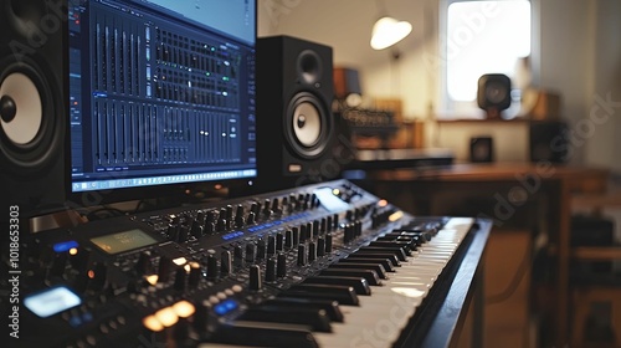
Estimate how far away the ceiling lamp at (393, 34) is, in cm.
255.9
